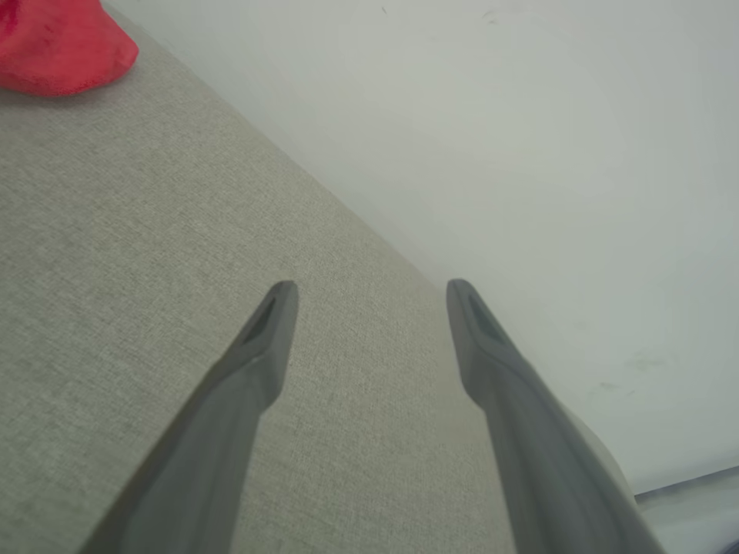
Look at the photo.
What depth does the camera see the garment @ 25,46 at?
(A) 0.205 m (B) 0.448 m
A
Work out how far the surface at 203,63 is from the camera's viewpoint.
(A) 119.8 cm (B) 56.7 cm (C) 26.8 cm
B
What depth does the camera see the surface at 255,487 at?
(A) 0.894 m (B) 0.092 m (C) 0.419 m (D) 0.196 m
D
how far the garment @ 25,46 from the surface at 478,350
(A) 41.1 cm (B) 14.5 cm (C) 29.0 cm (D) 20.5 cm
C
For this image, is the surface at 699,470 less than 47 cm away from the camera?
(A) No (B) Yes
A
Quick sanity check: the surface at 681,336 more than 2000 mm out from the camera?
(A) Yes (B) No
B
